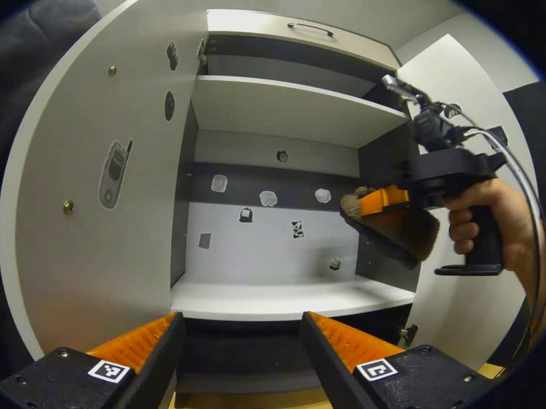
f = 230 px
Prompt: Is the spot at pixel (235,291) in front of the spot at pixel (333,198), as seen from the camera? Reply YES or NO.
Response: YES

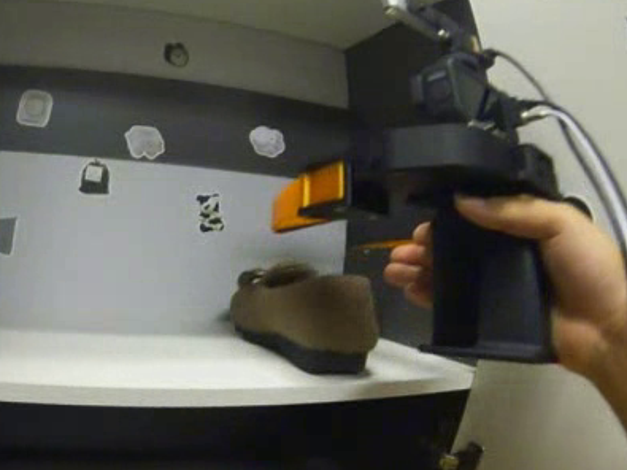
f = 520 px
Prompt: Is the spot at pixel (388,421) in front of the spot at pixel (167,348), as seen from the camera? Reply YES or NO.
Response: NO

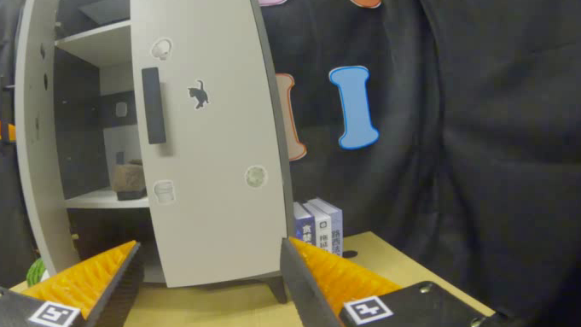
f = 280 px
Prompt: Is the spot at pixel (434,91) in front of the spot at pixel (114,320), as seen from the camera? Reply YES or NO.
Response: NO

